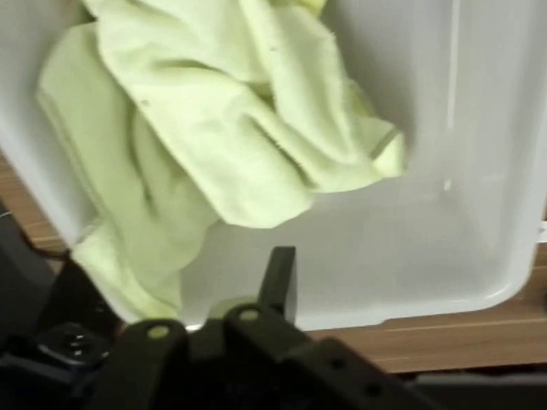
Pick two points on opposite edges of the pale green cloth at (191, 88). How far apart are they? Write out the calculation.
Physical size ~ 14.6 cm
Edge pixels: (73, 164), (311, 13)
Apparent size = sqrt((311 - 73)**2 + (164 - 13)**2) = 282 px
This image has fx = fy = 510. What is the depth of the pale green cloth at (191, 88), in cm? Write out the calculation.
Distance = focal length * physical size / apparent size = 510 * 14.6 / 282 = 26.4 cm
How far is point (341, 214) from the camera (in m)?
0.390
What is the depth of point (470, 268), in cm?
34.5
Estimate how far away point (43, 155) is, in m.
0.255
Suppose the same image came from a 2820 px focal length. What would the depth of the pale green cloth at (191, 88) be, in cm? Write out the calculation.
Distance = focal length * physical size / apparent size = 2820 * 14.6 / 282 = 146.0 cm
